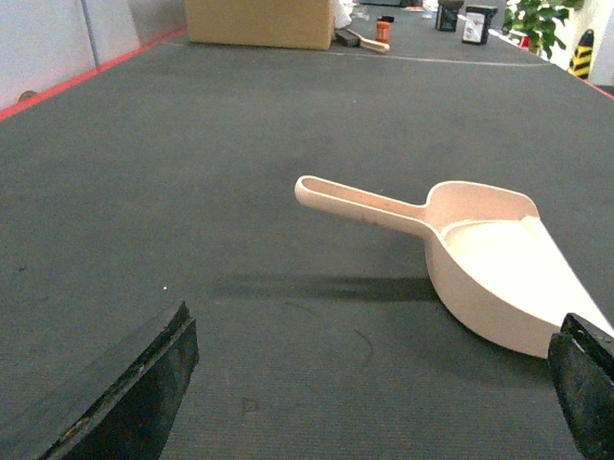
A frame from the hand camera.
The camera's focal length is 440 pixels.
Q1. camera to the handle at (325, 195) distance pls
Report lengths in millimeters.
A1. 375 mm from the camera.

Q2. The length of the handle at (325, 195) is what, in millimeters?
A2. 118 mm.

